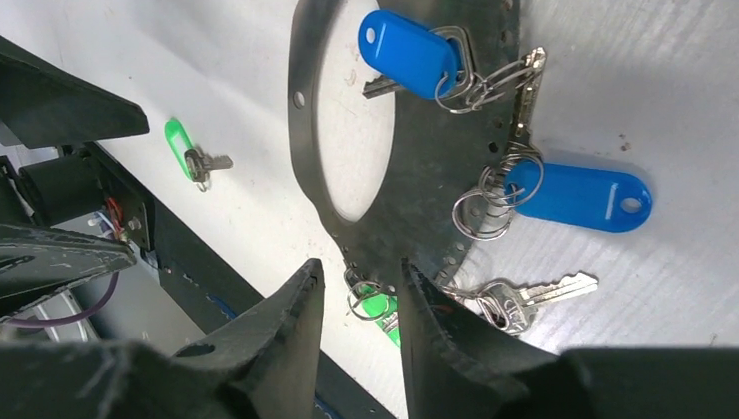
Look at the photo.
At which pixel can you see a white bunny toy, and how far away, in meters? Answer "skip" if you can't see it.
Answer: skip
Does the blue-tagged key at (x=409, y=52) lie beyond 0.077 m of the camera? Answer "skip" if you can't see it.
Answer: Yes.
